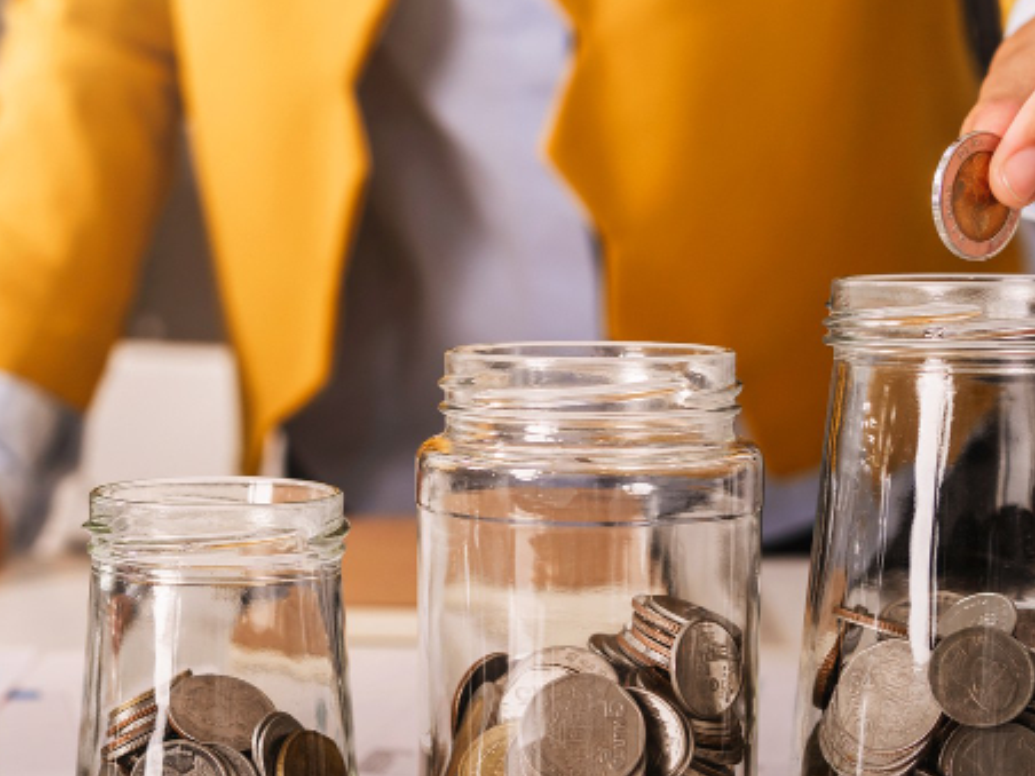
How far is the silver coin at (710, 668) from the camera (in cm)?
46.1
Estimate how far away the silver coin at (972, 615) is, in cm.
45.3
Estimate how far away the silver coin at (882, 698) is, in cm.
45.8
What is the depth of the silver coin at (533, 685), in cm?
46.0
